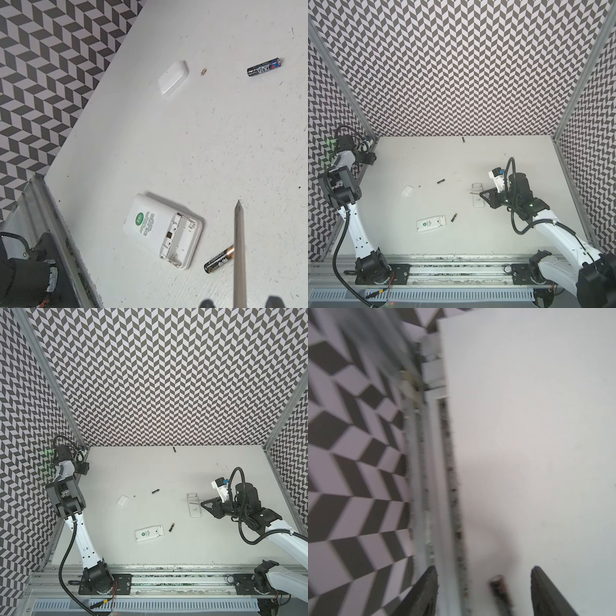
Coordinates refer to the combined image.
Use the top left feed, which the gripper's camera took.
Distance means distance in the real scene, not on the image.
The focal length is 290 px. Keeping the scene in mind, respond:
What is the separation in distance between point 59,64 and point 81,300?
48.4 cm

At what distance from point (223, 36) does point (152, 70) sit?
16.0 cm

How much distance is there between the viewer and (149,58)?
1.833 feet

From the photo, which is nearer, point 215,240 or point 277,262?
point 277,262

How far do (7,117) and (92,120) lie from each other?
0.200 m

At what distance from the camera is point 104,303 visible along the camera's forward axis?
399 mm

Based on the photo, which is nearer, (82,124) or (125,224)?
(125,224)

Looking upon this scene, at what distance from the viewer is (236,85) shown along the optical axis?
354 mm

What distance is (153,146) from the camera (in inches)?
17.34

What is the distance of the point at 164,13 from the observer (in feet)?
1.922

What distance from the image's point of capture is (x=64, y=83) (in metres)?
0.742

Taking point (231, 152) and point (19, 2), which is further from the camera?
point (19, 2)

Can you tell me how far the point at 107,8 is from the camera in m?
0.720

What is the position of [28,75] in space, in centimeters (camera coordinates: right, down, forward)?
(-24.9, -15.6, 70.8)

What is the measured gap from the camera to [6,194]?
777mm

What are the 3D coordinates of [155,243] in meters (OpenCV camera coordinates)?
(0.006, 0.097, 0.340)

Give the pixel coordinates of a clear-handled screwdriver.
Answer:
(238, 254)

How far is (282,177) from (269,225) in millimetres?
45
